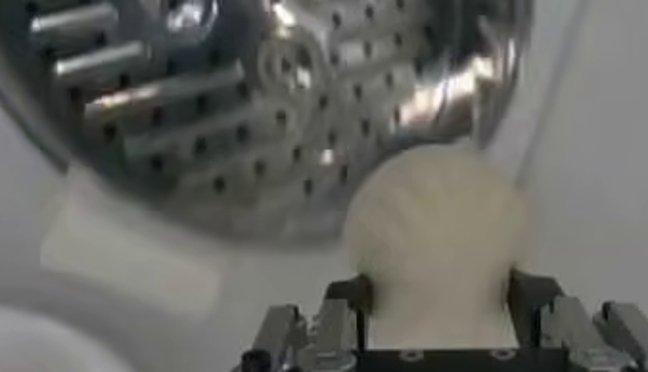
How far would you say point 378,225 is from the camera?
23.3cm

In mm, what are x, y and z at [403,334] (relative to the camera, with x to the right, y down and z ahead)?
(28, 51, 222)

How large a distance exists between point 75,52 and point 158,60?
0.133 feet

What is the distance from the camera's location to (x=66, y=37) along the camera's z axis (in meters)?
0.341

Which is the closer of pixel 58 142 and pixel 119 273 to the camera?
pixel 58 142

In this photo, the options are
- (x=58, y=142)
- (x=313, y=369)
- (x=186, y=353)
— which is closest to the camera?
(x=313, y=369)

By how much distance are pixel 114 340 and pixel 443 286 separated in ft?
1.101

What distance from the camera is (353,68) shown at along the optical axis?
39.5 cm

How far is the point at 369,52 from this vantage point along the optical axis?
0.397 m

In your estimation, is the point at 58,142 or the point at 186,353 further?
the point at 186,353

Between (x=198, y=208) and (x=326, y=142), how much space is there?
0.278 ft

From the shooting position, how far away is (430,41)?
398 millimetres

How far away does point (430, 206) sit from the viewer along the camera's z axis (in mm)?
229

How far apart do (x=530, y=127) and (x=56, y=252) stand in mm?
449

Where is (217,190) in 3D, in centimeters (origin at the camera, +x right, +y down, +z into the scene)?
(-5.9, 0.2, 37.0)

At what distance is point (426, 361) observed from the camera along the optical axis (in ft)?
0.530

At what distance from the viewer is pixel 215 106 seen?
37.1 centimetres

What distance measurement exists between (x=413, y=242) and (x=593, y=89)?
459 millimetres

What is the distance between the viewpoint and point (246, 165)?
377 millimetres

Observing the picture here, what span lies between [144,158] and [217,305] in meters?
0.196

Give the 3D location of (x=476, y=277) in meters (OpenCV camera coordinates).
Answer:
(0.055, 0.033, 0.225)

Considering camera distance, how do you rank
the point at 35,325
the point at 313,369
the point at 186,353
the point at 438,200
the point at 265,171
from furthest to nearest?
the point at 186,353, the point at 35,325, the point at 265,171, the point at 438,200, the point at 313,369

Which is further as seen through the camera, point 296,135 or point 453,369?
point 296,135
